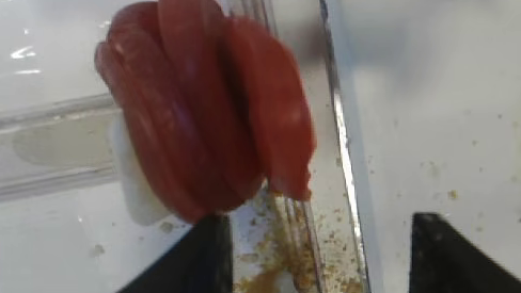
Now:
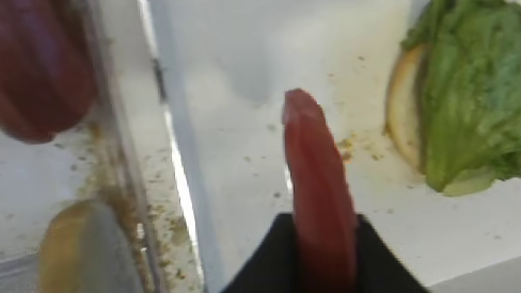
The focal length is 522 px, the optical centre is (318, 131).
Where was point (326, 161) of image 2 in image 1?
moved
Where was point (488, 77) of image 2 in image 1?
out of view
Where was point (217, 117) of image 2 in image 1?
[395, 182]
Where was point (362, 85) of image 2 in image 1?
out of view
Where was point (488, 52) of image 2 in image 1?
out of view
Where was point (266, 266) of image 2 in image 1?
on the gripper
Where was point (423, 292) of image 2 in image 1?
on the gripper
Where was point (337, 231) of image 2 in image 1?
on the gripper
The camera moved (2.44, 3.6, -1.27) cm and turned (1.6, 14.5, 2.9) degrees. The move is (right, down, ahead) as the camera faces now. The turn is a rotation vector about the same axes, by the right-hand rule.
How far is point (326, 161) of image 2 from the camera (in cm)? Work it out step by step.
Match in image 1: it moved, so can't triangulate
Depth by eye ≈ 10.1 cm
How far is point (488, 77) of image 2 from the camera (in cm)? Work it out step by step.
Match in image 1: out of view, so can't triangulate
Depth by eye ≈ 24.2 cm
